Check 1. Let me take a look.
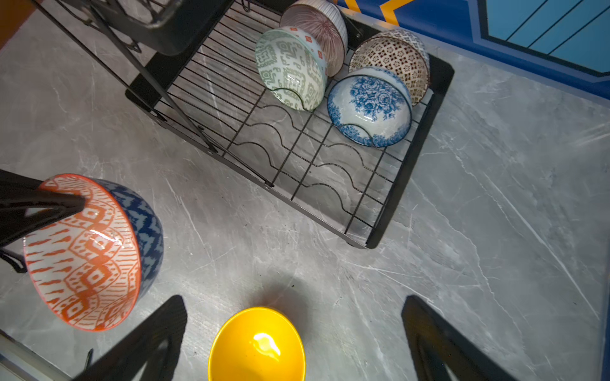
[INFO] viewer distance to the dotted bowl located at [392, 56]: 28cm
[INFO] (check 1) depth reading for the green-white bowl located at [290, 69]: 35cm
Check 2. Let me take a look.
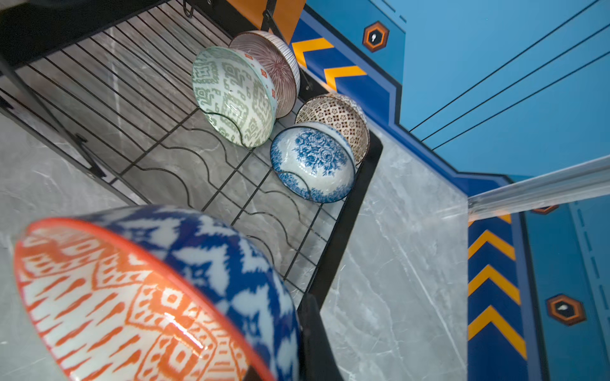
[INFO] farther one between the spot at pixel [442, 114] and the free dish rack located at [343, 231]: the spot at pixel [442, 114]
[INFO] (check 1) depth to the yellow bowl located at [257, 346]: 28cm
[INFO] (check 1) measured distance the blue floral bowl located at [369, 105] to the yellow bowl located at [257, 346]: 36cm
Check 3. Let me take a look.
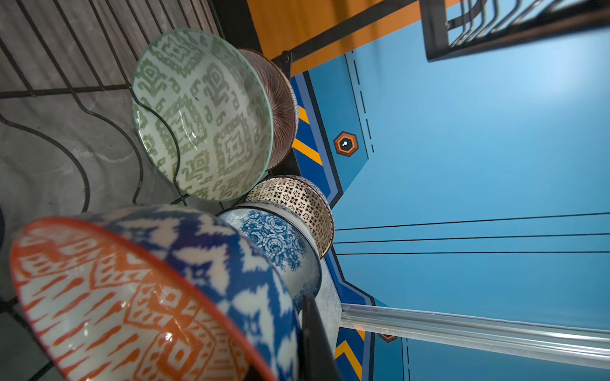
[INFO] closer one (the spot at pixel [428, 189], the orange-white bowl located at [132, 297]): the orange-white bowl located at [132, 297]
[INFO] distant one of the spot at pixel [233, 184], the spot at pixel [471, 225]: the spot at pixel [471, 225]
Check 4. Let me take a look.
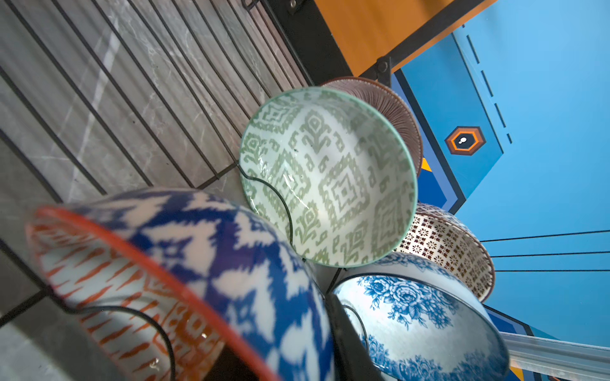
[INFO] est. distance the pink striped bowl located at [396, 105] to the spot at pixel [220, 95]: 15cm
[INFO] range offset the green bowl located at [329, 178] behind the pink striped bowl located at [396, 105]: 4cm
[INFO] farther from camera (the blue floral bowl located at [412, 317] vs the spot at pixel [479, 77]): the spot at pixel [479, 77]
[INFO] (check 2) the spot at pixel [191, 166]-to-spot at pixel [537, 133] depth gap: 11cm
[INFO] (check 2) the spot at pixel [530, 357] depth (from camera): 36cm
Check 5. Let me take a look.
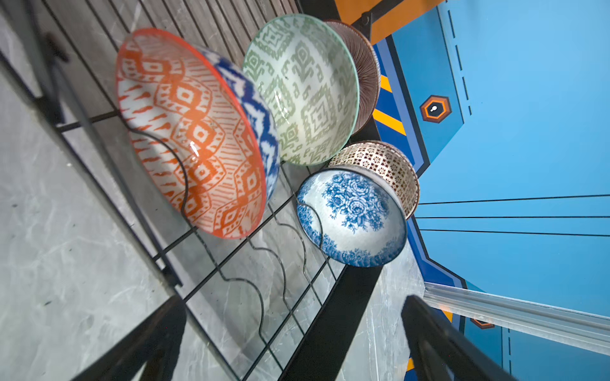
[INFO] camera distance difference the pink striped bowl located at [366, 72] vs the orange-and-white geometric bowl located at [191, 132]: 4cm
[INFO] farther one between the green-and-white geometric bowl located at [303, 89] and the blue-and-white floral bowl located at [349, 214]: the blue-and-white floral bowl
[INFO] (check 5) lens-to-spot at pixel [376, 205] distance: 25cm
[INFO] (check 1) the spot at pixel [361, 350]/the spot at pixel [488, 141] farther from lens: the spot at pixel [488, 141]
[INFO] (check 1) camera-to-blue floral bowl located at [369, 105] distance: 33cm
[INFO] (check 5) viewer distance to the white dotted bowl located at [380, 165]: 24cm
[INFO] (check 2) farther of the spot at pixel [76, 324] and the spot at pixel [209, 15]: the spot at pixel [209, 15]
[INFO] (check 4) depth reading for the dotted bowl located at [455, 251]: 19cm
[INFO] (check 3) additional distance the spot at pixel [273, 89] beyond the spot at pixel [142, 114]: 3cm
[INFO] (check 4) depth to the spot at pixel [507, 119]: 28cm
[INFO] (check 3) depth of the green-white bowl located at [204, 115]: 21cm
